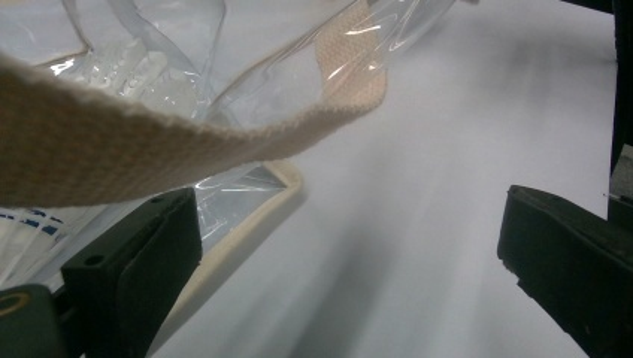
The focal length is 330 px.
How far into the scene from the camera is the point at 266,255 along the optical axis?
6.12 inches

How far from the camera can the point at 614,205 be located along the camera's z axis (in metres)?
0.204

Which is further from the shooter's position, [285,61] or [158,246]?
[285,61]

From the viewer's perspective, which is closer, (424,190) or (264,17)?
(424,190)

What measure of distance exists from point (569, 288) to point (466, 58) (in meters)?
0.309

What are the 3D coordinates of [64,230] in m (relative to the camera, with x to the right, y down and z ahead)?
(-0.113, 0.023, 0.144)

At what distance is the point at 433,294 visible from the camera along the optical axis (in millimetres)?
151

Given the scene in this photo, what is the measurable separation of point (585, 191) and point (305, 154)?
18.5cm

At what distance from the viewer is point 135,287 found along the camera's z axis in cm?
6.2

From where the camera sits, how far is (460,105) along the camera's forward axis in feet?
0.861

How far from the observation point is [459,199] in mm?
193

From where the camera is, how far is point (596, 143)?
0.809 feet

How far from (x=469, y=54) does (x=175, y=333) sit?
0.345m

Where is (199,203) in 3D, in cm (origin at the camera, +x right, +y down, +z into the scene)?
(-6.1, 1.3, 16.8)

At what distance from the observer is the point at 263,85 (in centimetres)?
25.5

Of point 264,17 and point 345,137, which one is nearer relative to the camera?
point 345,137

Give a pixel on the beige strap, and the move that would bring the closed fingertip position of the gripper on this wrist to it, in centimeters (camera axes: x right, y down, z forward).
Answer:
(150, 152), offset (-3.1, -1.1, -7.2)

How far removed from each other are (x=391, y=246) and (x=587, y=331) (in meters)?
0.107
